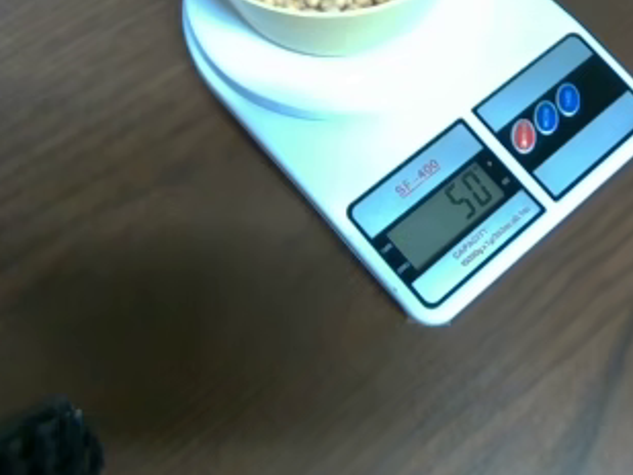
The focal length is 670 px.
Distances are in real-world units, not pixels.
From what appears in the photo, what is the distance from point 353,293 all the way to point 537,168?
3.78 inches

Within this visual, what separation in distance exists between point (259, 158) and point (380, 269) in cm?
8.3

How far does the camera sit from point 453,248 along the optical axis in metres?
0.269

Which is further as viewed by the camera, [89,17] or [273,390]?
[89,17]

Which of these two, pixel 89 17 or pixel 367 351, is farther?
pixel 89 17

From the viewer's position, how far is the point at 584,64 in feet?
0.949

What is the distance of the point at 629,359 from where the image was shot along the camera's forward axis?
10.31 inches

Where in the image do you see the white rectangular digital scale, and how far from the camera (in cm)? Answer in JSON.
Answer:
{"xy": [369, 144], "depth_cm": 28.3}

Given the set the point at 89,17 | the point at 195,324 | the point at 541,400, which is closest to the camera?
the point at 541,400

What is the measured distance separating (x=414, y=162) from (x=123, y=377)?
0.480ft

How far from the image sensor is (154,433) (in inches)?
10.76

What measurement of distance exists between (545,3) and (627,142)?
0.078 meters

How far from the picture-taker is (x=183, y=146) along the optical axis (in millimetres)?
317

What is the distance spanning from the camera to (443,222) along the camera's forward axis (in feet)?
0.894

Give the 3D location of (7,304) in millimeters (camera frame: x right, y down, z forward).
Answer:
(-126, 27, 299)

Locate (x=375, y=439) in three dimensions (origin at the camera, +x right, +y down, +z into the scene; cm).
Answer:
(2.4, 7.9, 26.3)

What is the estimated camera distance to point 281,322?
283mm

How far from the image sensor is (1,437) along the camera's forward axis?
3.31 inches
